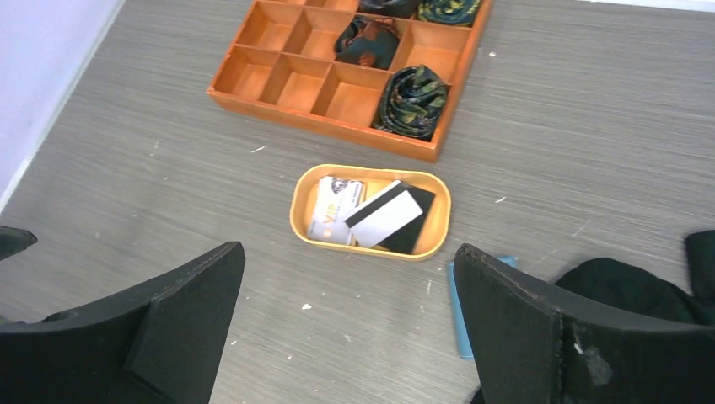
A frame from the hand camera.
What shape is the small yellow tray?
Rectangle with rounded corners
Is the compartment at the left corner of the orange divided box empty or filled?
Empty
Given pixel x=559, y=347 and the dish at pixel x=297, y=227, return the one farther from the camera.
The dish at pixel x=297, y=227.
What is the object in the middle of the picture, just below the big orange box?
It is a small yellow tray with some cards in it.
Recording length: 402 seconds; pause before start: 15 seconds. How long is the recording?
402 seconds
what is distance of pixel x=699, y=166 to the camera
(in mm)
401 millimeters.
